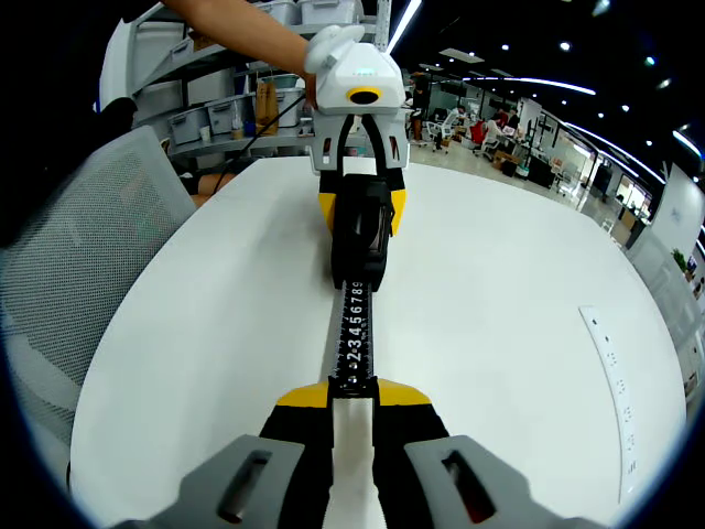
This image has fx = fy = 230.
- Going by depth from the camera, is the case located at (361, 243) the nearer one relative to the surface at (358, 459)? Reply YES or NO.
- NO.
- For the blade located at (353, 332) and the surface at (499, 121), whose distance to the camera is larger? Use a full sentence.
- Comparing how far the blade located at (353, 332) and the surface at (499, 121) are from the camera, the farther is the surface at (499, 121).
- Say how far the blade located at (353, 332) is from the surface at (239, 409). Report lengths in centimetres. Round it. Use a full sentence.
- As the crow flies, the blade located at (353, 332) to the surface at (239, 409) is 10cm.
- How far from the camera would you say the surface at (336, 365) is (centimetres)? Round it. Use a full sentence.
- From the viewpoint of this photo, the surface at (336, 365) is 12cm away.
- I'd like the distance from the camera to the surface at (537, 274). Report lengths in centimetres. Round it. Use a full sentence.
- The distance from the camera to the surface at (537, 274) comes out to 25cm.
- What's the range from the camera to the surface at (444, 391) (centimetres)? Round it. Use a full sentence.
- Along the camera's viewing axis, the surface at (444, 391) is 14cm out.
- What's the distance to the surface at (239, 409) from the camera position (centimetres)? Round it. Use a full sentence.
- The camera sees the surface at (239, 409) at a depth of 12cm.
